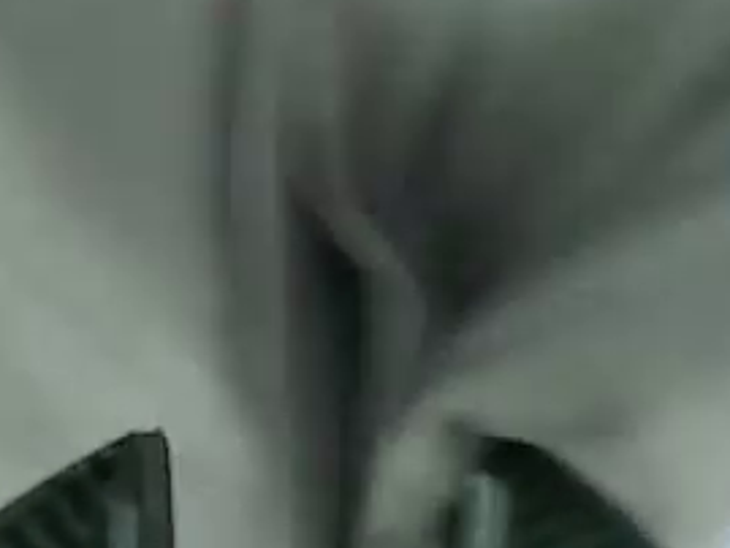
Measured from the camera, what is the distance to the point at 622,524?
122 millimetres

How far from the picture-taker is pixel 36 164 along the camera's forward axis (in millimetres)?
132

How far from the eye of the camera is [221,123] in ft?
0.444

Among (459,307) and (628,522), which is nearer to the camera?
(628,522)

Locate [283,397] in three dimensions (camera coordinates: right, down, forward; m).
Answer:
(-0.009, 0.014, 0.141)

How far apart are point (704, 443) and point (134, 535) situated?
0.218 feet

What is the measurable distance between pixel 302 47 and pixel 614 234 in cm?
4.0

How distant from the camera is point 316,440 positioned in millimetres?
143

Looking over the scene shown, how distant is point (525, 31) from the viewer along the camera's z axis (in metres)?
0.136

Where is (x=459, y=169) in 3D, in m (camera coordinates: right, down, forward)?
(0.011, -0.012, 0.140)

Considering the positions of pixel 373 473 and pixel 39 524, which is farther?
pixel 373 473

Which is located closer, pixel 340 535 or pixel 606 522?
pixel 606 522

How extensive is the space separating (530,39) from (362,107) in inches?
0.77

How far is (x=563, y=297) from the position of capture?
0.136 m

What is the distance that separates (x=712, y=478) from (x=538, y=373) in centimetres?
2.9

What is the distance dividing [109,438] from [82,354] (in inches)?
0.45

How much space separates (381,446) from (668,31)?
5.5cm

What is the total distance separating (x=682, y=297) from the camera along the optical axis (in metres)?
0.137

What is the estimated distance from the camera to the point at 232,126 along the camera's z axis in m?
0.135

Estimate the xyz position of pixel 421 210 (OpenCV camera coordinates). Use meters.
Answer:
(0.006, -0.007, 0.141)

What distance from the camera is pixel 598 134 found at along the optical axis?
0.139 metres
